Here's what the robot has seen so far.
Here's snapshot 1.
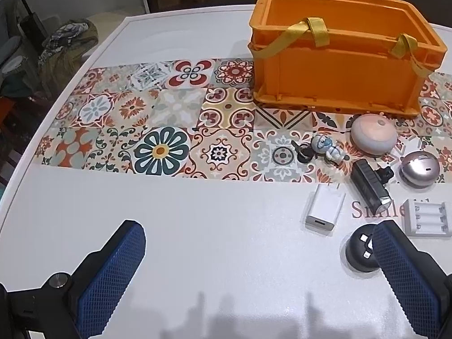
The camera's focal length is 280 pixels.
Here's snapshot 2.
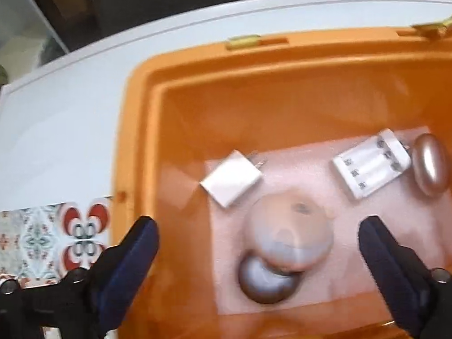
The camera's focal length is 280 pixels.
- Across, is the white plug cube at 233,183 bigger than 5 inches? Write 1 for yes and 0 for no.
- 0
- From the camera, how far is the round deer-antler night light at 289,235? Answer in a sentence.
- Relative to the camera, the round deer-antler night light at 289,235 sits at a depth of 7.5 inches.
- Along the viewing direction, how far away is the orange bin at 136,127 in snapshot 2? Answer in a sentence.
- The orange bin at 136,127 in snapshot 2 lies at roughly 5.9 inches from the camera.
